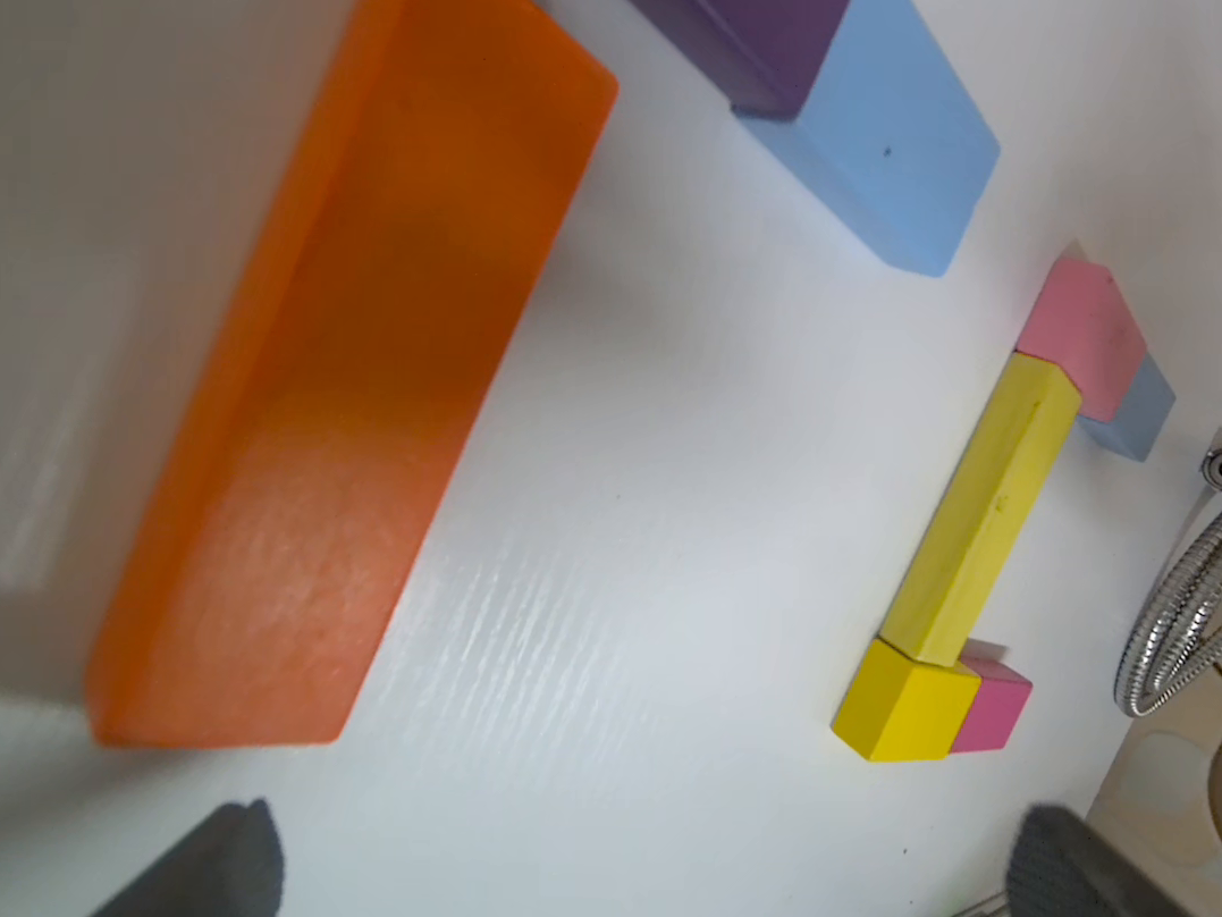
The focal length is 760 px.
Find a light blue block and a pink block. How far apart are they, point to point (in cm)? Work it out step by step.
Light blue block: pixel (1128, 434), depth ≈ 27.2 cm
Pink block: pixel (992, 717), depth ≈ 27.7 cm
Gap in the image plane ≈ 10.8 cm
Depth gap = 27.7 - 27.2 = 0.5 cm
Straight-line distance = √(gap in the image plane² + depth gap²) = √(10.8² + 0.5²) = 10.8 cm
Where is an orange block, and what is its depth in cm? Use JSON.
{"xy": [462, 108], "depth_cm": 8.5}
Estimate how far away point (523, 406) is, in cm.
11.8
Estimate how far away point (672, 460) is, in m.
0.144
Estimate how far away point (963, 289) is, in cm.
19.3
